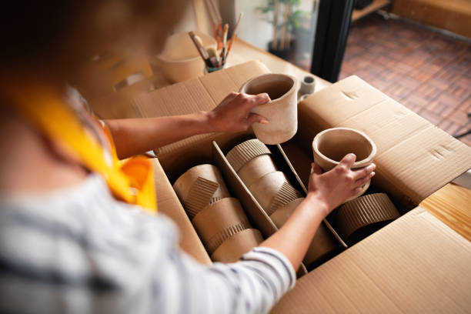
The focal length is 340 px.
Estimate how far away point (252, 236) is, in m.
0.526
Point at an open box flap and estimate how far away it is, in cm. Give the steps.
Pixel: (195, 98)
Edges: (141, 116), (263, 64)
Size in pixels = √((263 − 141)² + (116 − 64)²) = 133 px
Actual size ≈ 27.7 cm
Distance = focal length × actual size / size in pixels = 340 × 27.7 / 133 = 70.8 cm
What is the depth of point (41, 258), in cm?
24.6
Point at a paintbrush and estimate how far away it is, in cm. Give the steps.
Pixel: (234, 35)
Edges: (225, 59), (242, 12)
Size in pixels = √((242 − 225)² + (59 − 12)²) = 50 px
Actual size ≈ 12.5 cm
Distance = focal length × actual size / size in pixels = 340 × 12.5 / 50 = 85.0 cm
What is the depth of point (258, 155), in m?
0.630
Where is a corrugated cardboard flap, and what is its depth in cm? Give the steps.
Pixel: (392, 135)
Edges: (315, 93), (456, 176)
Size in pixels = √((456 − 315)² + (176 − 93)²) = 164 px
Actual size ≈ 28.1 cm
Distance = focal length × actual size / size in pixels = 340 × 28.1 / 164 = 58.3 cm
